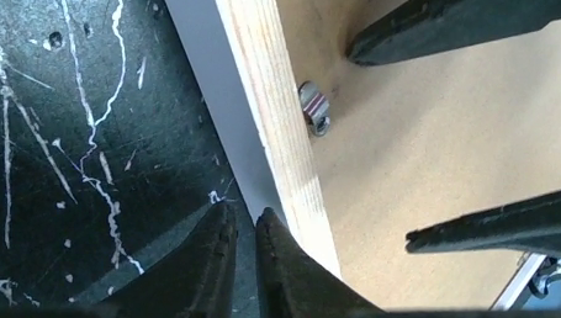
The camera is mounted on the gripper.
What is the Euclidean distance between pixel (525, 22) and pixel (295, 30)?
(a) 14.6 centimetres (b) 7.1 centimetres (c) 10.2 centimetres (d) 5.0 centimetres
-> (b) 7.1 centimetres
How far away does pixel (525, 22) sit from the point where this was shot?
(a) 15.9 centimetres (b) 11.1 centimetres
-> (a) 15.9 centimetres
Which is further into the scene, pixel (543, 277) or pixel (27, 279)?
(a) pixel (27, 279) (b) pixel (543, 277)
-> (b) pixel (543, 277)
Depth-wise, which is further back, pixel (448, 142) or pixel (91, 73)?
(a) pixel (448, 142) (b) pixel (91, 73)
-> (a) pixel (448, 142)
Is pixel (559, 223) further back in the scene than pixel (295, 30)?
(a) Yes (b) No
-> (b) No
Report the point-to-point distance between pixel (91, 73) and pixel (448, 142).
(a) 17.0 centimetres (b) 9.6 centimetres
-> (a) 17.0 centimetres
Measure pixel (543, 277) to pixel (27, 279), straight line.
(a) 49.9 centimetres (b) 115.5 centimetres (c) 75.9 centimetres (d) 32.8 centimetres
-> (a) 49.9 centimetres
